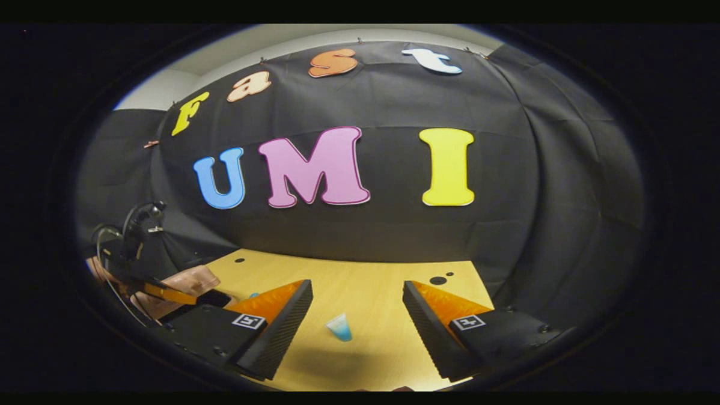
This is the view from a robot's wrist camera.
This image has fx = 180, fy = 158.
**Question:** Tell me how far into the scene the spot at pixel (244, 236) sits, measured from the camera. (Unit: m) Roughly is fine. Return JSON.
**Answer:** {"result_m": 0.73}

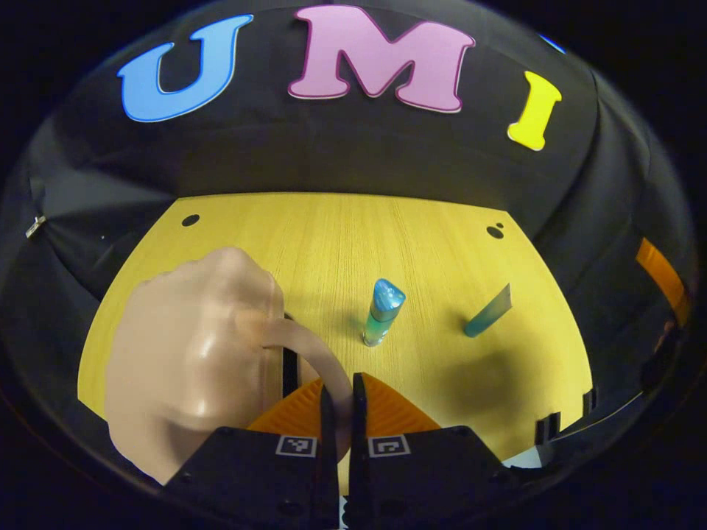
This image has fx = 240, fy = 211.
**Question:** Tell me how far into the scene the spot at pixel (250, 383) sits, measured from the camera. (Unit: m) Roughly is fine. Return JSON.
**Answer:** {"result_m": 0.10}

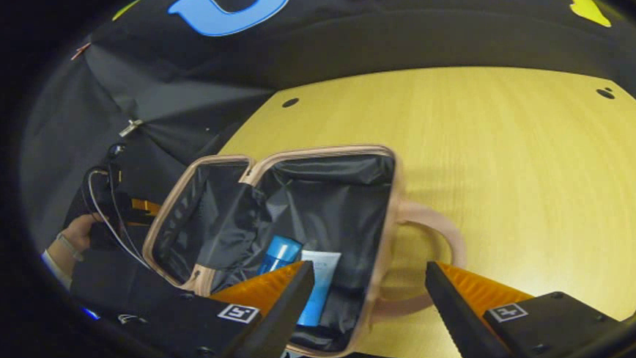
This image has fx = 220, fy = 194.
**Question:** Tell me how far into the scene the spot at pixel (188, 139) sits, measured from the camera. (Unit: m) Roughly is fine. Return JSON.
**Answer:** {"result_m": 0.62}

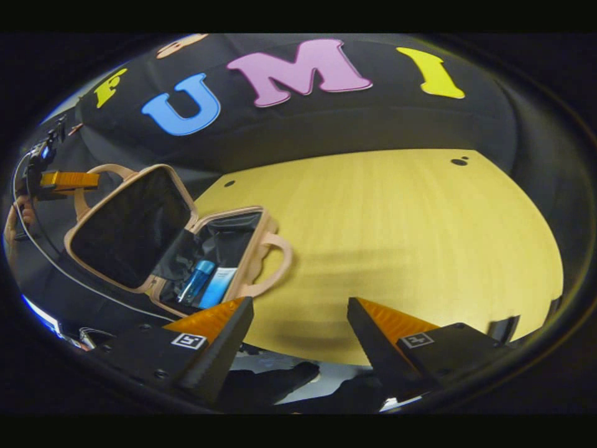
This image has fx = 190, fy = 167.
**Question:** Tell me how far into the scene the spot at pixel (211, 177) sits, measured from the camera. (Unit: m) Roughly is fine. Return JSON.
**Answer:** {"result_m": 0.83}

